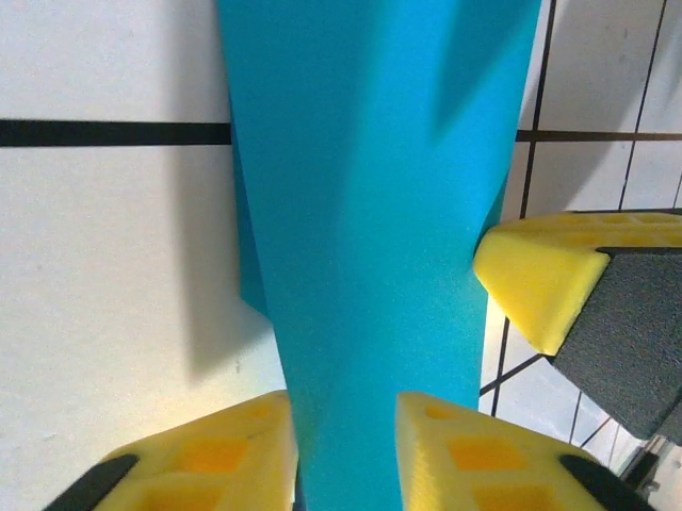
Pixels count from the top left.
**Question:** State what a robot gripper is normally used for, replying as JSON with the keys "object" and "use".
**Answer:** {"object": "robot gripper", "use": "grasping and holding objects"}

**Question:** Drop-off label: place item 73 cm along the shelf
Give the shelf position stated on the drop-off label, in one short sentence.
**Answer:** The label gives a shelf position of 73 cm.

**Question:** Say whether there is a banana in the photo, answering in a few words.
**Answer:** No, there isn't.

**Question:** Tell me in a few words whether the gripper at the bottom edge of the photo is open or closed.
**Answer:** It is open.

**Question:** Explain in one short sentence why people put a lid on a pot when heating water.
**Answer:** A lid traps heat so the water boils sooner.

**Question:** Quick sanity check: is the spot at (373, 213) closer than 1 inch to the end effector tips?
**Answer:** No.

